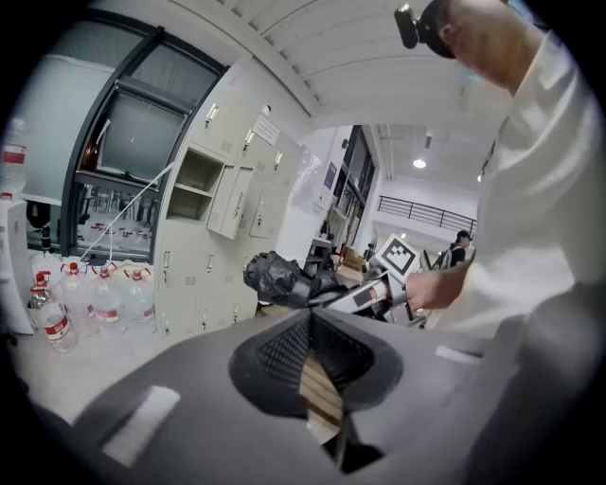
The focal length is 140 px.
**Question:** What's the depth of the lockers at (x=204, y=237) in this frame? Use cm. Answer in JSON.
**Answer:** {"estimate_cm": 80.6}

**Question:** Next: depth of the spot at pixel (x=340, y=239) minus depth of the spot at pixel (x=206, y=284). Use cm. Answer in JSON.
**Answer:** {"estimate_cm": 218.1}

